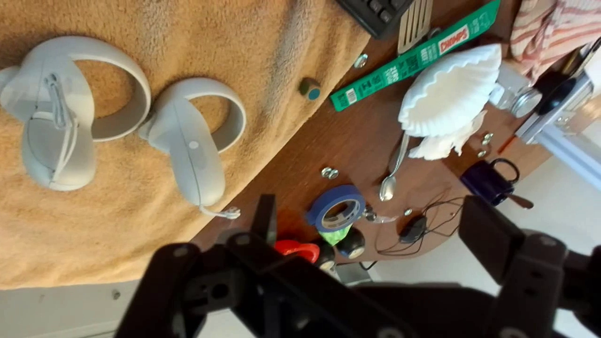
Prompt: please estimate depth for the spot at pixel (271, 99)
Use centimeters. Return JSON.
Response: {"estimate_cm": 38.9}

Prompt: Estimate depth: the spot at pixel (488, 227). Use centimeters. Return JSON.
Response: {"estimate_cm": 13.7}

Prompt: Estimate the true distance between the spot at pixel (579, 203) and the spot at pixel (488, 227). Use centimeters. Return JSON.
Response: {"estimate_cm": 129.9}

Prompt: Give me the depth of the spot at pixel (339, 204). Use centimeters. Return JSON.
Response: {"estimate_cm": 64.5}

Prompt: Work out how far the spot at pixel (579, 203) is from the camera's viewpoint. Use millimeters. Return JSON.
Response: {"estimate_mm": 1130}

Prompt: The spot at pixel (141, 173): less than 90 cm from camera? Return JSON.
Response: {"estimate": true}

